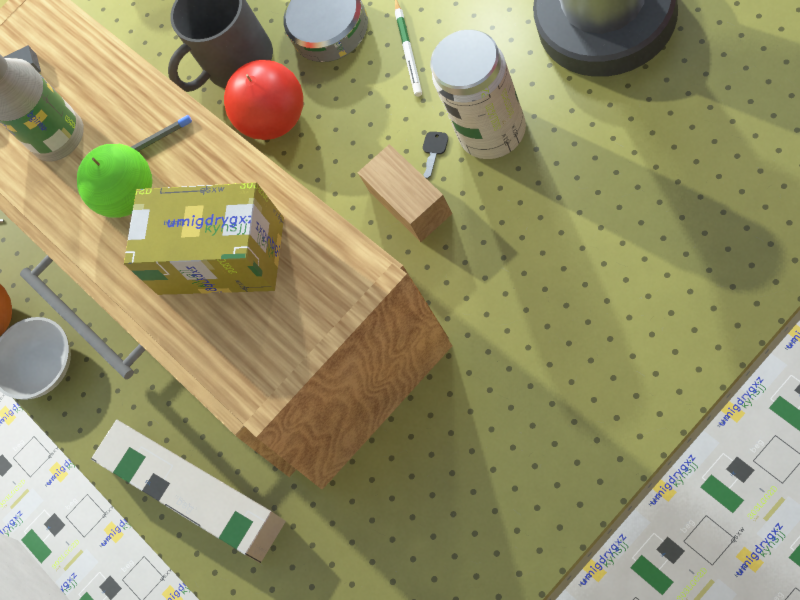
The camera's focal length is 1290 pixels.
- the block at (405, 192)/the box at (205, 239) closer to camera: the box
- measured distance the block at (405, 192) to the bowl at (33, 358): 42 cm
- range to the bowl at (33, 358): 130 cm
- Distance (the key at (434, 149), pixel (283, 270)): 27 cm
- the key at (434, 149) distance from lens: 127 cm
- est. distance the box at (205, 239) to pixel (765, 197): 51 cm
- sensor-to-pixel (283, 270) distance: 107 cm
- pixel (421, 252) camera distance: 124 cm
